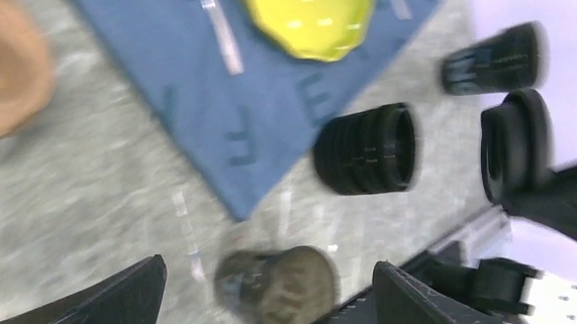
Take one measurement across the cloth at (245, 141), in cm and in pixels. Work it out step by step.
Physical size ≈ 20.6 cm
Opposite edges: (245, 6), (245, 219)
Apparent size = 219 − 6 = 213 px
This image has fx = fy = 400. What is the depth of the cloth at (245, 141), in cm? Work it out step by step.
Depth = focal length × physical size / apparent size = 400 × 20.6 / 213 = 38.7 cm
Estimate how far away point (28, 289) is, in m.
0.28
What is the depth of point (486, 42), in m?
0.55
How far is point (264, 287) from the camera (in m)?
0.31
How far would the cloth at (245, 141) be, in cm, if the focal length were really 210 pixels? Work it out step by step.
Depth = focal length × physical size / apparent size = 210 × 20.6 / 213 = 20.3 cm
